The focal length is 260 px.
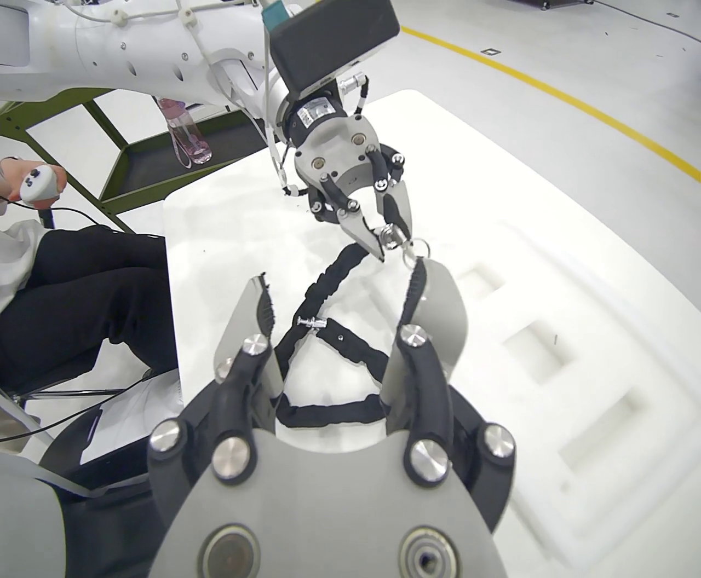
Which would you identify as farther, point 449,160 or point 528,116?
point 528,116

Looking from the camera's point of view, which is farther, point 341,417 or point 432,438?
point 341,417

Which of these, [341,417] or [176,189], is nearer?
[341,417]

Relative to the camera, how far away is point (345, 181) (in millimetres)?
223

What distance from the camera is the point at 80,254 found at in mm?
537

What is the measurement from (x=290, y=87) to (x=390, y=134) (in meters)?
0.411

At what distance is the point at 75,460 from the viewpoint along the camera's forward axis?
494 mm

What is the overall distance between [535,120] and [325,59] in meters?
1.867

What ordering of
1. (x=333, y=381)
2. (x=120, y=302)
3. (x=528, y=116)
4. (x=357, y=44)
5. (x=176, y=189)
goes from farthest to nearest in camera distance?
(x=528, y=116) → (x=176, y=189) → (x=120, y=302) → (x=333, y=381) → (x=357, y=44)

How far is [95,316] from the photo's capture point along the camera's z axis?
470 mm

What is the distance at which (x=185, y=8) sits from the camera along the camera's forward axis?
0.647 ft

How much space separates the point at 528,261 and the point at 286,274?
311 mm

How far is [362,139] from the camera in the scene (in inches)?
8.56

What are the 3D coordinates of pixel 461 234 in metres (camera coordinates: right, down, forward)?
(0.150, -0.058, 0.321)

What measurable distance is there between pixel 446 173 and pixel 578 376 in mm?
332

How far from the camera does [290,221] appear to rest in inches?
16.99

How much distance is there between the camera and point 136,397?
1.826ft

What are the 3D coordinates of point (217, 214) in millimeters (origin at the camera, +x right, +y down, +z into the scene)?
(-225, -121, 472)

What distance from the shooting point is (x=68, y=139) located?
217.3 cm

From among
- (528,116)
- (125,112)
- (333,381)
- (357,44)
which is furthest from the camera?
(125,112)

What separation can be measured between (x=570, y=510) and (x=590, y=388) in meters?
0.103

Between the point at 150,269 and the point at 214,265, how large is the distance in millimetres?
205

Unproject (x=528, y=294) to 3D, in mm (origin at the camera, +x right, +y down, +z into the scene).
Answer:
(203, 14, 274)
